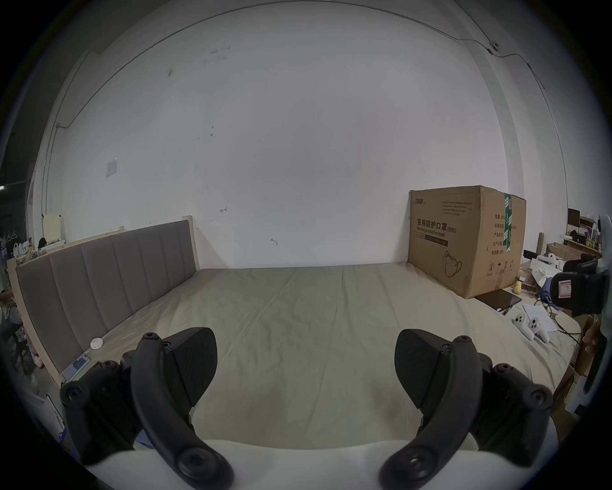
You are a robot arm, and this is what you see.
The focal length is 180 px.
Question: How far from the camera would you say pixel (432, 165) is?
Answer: About 0.987 meters.

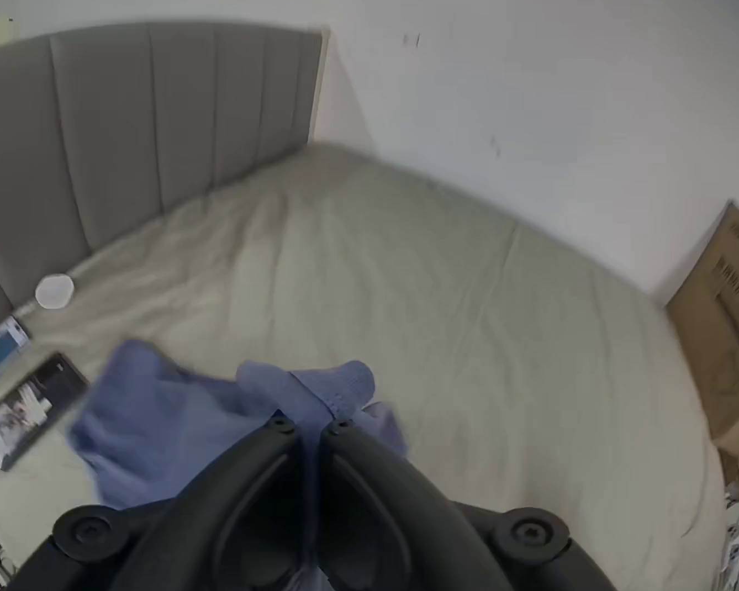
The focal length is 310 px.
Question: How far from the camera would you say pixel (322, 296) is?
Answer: About 0.454 meters.

